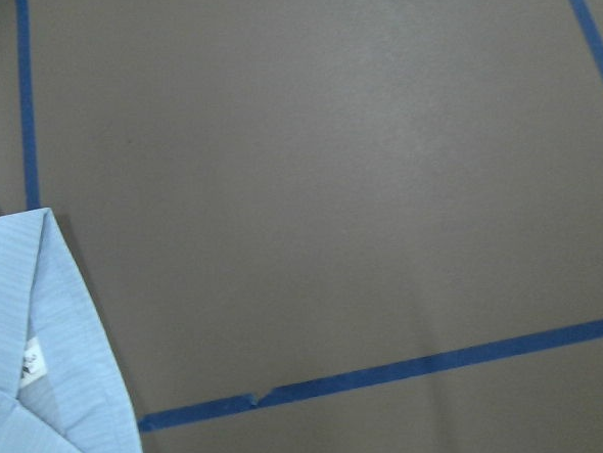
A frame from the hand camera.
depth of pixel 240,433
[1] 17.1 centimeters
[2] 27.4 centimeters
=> 2
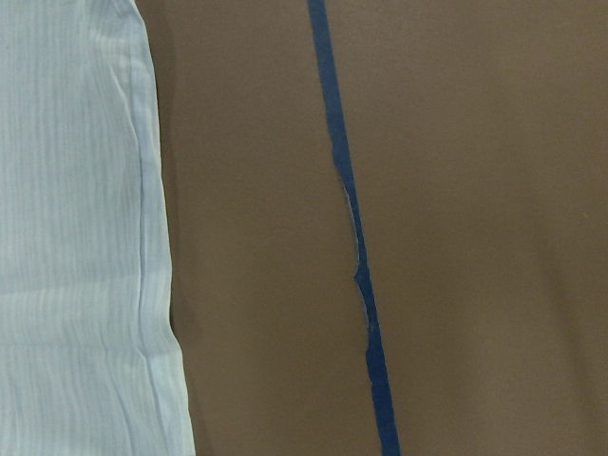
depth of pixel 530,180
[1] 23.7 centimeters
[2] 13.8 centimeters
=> 1
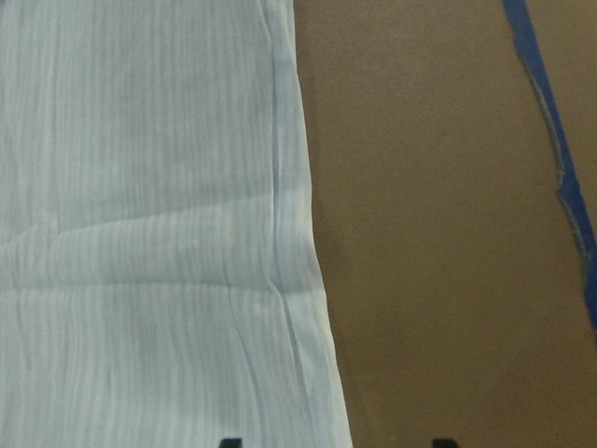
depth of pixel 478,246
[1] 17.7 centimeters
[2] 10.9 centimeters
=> 1
